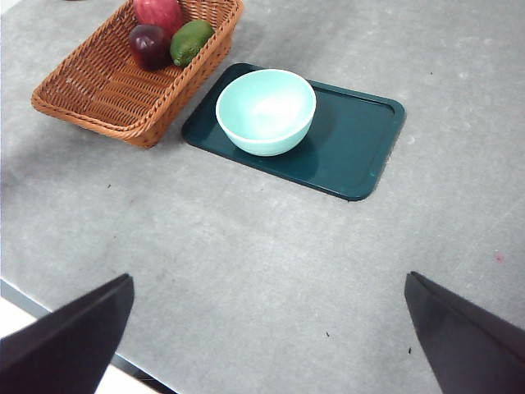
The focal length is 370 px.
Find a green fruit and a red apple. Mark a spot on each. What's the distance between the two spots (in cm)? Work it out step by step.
Green fruit: at (194, 34), depth ≈ 51.8 cm
Red apple: at (150, 41), depth ≈ 52.1 cm
Gap in the image plane ≈ 6.2 cm
Depth gap = 52.1 - 51.8 = 0.3 cm
Distance = √(gap in the image plane² + depth gap²) = √(6.2² + 0.3²) = 6.2 cm
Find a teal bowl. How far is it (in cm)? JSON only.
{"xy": [265, 110], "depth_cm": 48.8}
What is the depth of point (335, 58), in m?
0.553
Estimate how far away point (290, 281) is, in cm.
38.2
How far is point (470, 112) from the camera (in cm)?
47.1
